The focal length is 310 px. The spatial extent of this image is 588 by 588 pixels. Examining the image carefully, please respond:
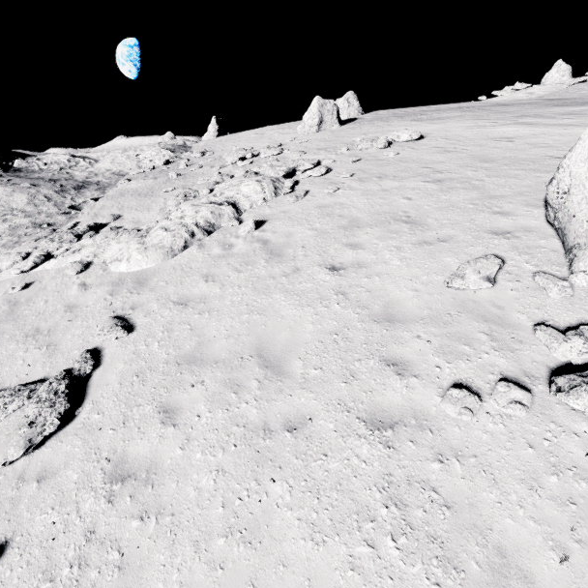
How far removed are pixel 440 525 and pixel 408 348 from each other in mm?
2684

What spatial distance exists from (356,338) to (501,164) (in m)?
10.0

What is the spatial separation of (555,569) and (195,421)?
4981 millimetres

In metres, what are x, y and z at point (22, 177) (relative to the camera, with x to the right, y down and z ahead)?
(-17.03, -7.31, 19.72)

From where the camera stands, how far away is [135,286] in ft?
30.6

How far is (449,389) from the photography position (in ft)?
15.6

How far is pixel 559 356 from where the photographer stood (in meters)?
4.87

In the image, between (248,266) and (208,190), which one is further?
(208,190)

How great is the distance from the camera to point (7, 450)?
538cm

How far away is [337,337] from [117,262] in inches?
328

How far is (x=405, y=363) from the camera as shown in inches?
212

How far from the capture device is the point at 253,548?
3802 mm

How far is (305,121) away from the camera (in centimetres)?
2377

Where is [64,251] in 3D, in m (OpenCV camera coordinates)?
(-8.97, -1.64, 12.21)

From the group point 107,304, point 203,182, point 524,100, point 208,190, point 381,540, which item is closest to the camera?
point 381,540

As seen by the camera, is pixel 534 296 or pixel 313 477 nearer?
pixel 313 477

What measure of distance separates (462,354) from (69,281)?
11.7 meters

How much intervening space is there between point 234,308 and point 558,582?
661 centimetres

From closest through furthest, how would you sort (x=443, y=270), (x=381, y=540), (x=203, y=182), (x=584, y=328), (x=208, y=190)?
1. (x=381, y=540)
2. (x=584, y=328)
3. (x=443, y=270)
4. (x=208, y=190)
5. (x=203, y=182)

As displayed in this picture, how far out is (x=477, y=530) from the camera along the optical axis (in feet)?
11.5

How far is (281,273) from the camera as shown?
8350 mm

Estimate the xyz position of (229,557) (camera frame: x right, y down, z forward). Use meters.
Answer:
(-0.80, 3.27, 3.79)

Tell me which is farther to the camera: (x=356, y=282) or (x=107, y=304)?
(x=107, y=304)
